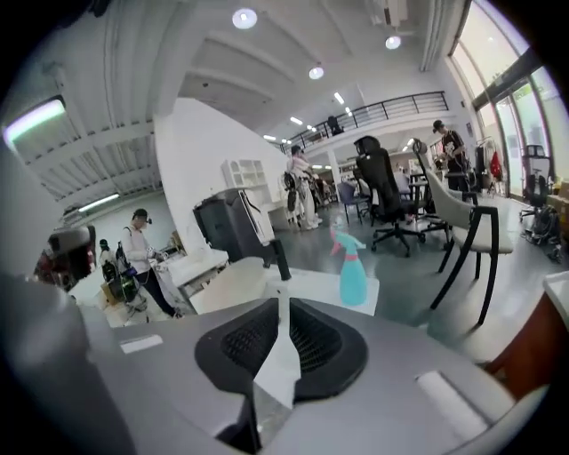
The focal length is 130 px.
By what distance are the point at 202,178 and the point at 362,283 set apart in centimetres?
291.6

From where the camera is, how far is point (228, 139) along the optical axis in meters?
2.723

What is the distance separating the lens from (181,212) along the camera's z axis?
1.408 meters

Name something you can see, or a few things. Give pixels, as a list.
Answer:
- pan [234,283]

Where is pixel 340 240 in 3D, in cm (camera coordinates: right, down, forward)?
(15.1, 2.4, 33.9)

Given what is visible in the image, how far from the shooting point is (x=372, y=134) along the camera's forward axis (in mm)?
3909

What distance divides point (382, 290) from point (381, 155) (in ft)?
3.732

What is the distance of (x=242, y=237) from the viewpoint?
4.946 feet

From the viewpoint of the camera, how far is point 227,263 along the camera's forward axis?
1.116m

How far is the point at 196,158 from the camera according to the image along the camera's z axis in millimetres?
2156

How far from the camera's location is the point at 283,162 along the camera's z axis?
4.223 m

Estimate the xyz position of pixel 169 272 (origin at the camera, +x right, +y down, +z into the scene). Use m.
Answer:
(-1.544, 0.552, 1.447)

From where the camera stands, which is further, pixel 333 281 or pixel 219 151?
pixel 219 151

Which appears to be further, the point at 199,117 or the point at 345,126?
the point at 345,126

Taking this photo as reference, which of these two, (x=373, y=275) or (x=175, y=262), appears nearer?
(x=373, y=275)

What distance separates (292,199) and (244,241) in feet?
4.945

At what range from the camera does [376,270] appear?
107.7 centimetres

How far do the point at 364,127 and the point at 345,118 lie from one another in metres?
1.003
